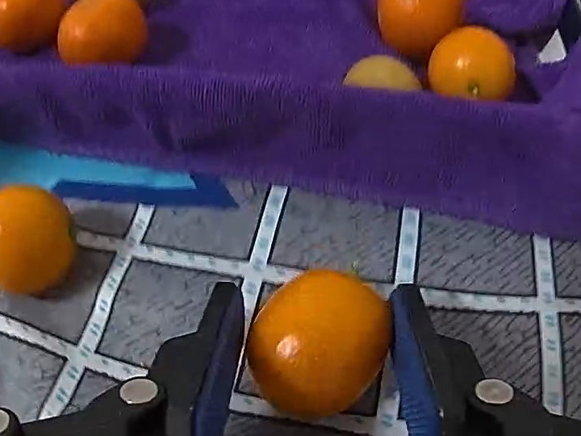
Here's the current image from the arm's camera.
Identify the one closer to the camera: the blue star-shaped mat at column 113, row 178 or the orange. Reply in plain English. In this photo, of the blue star-shaped mat and the orange, the one closer to the camera is the orange.
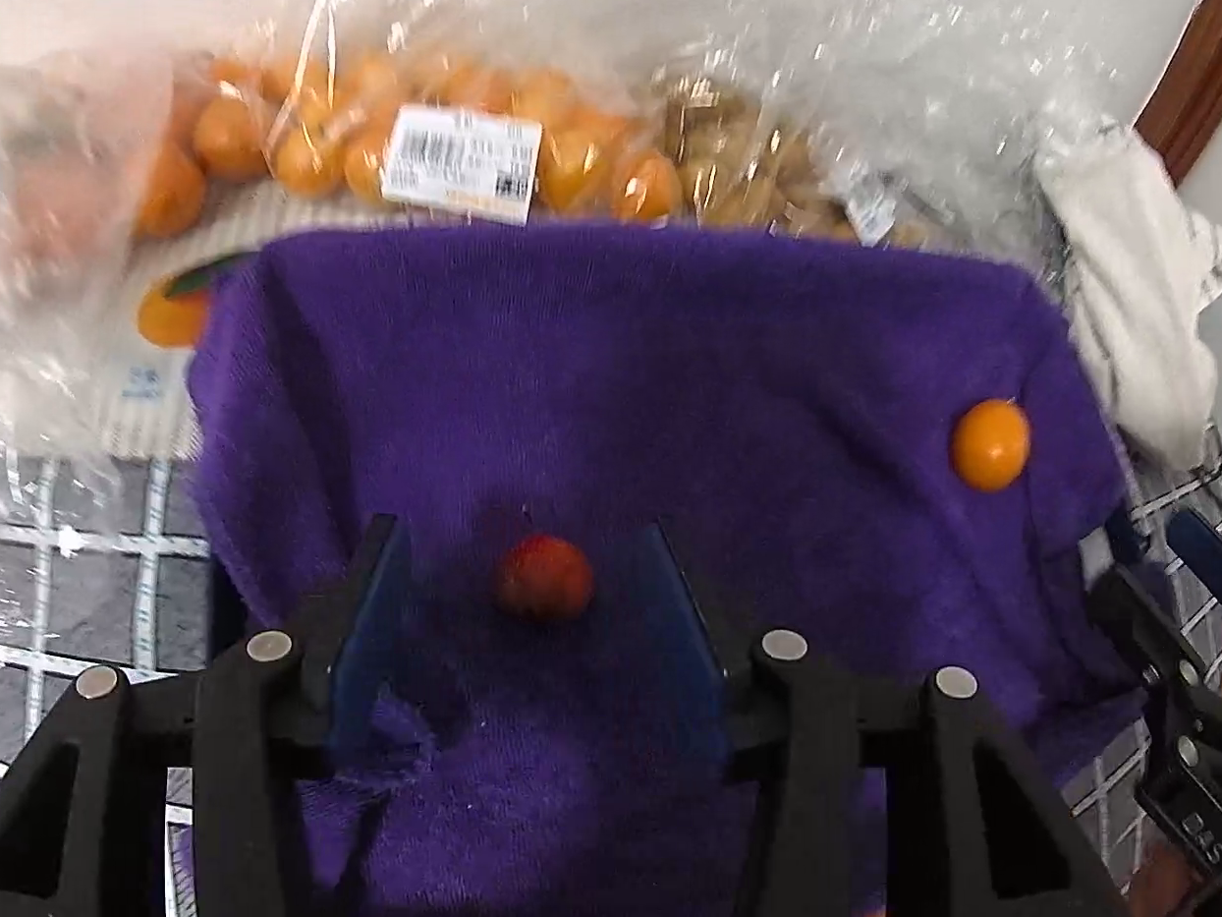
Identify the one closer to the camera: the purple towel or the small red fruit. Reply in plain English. In this photo, of the purple towel and the small red fruit, the one closer to the camera is the small red fruit.
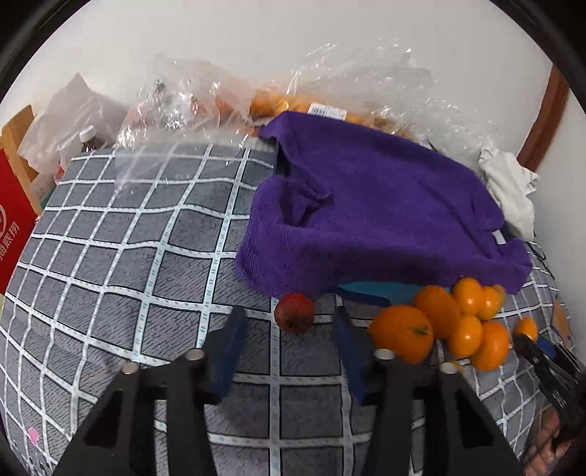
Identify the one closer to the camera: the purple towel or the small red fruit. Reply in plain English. In this photo, of the purple towel and the small red fruit, the one closer to the camera is the small red fruit.
